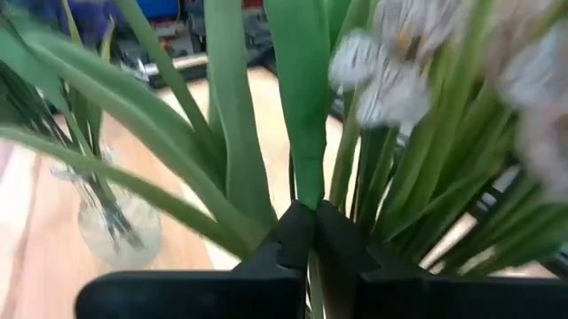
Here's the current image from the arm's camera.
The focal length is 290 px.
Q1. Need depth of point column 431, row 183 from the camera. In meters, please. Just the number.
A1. 0.106

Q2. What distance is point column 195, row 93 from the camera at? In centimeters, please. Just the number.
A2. 64.9

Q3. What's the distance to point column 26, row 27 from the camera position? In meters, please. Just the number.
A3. 0.182

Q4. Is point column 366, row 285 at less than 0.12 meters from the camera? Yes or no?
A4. yes

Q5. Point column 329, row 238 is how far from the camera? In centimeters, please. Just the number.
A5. 7.7

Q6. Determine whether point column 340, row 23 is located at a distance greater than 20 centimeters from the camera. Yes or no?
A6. no

